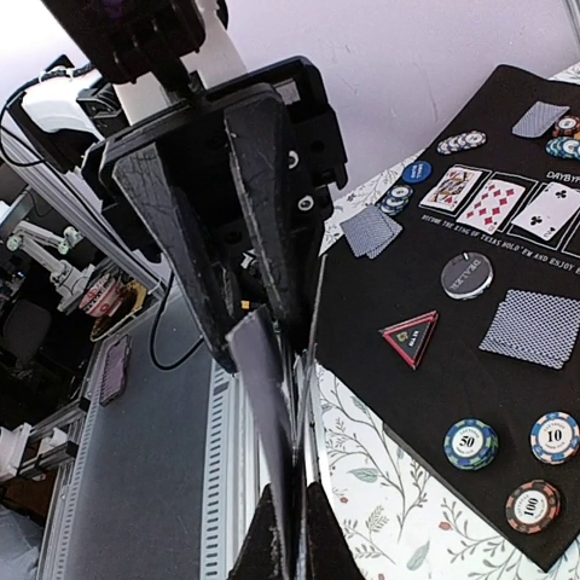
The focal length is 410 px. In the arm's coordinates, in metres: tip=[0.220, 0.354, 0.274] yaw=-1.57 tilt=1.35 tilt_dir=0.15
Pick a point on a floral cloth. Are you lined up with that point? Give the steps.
Floral cloth: at (406, 528)
Where the gripper would land, going straight down: (486, 572)
Error right in the image ≈ -0.060 m
Error up in the image ≈ 0.057 m
Image right, in the arm's axes = (cos(yaw), sin(yaw)) = (cos(-1.57), sin(-1.57)) = (0.001, -1.000)
Image up, in the arm's axes = (-sin(yaw), cos(yaw)) = (1.000, 0.001)
Move = error right * image right + error up * image up = -0.060 * (0.001, -1.000) + 0.057 * (1.000, 0.001) = (0.057, 0.060) m
Target = tip + move = (0.220, 0.354) + (0.057, 0.060) = (0.277, 0.414) m
Distance to move = sqrt(0.057^2 + 0.060^2) = 0.083 m
Lined up (within 0.02 m)? 0.083 >= 0.02, so no
